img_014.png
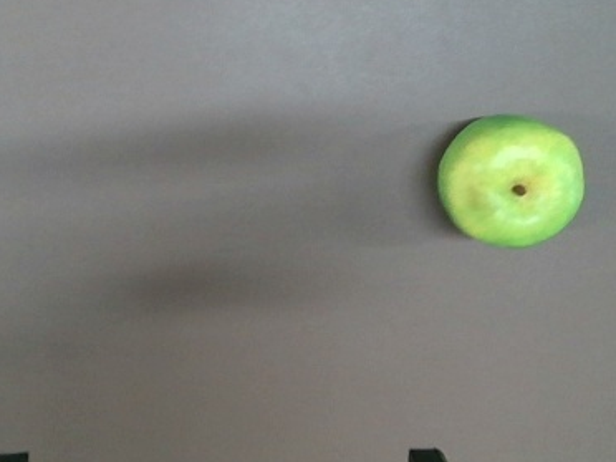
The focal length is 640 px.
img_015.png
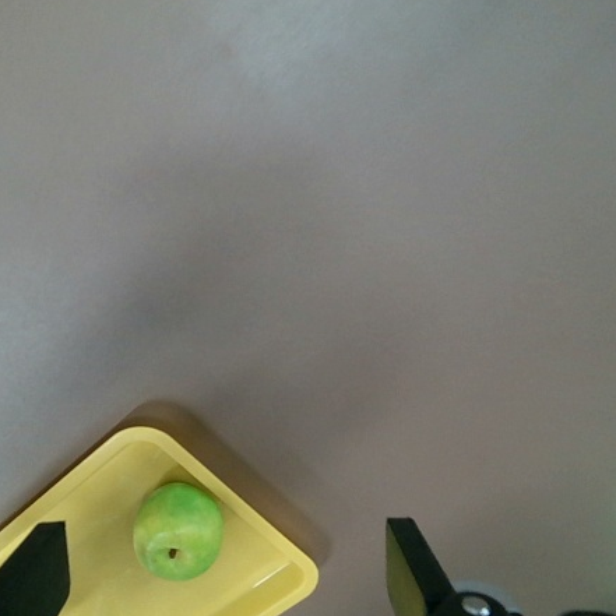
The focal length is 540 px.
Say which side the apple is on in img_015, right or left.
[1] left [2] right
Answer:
[1]
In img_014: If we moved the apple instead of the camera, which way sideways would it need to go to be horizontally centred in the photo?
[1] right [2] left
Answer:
[2]
